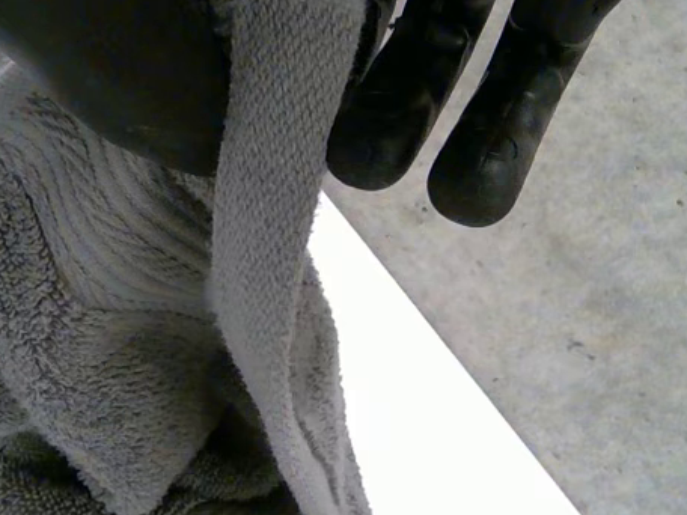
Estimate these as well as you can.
**Could you estimate how far the surface at (x=681, y=210) is from the camera, in millimetres?**
562

**What distance separates the surface at (x=392, y=277) from the camera, in millimetres?**
672

**How far away from the viewer does the surface at (x=389, y=398) sit, in millimetres?**
503

**depth from camera for the surface at (x=630, y=68)
Give it in millimetres.**
558

**How far is the surface at (x=635, y=313) to the surface at (x=677, y=253), in millimetres?**
67

**What is the depth value of the surface at (x=677, y=253), in millimetres?**
569

